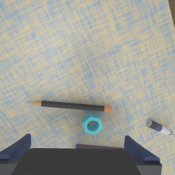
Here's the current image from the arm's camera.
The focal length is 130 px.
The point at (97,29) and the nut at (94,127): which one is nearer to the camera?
The point at (97,29)
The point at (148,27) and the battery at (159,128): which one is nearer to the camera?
The point at (148,27)
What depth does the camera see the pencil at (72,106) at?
224 mm
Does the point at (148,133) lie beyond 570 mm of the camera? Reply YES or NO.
NO
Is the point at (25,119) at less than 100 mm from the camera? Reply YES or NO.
NO
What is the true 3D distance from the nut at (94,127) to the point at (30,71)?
146 mm
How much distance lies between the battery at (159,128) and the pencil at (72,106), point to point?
166 mm
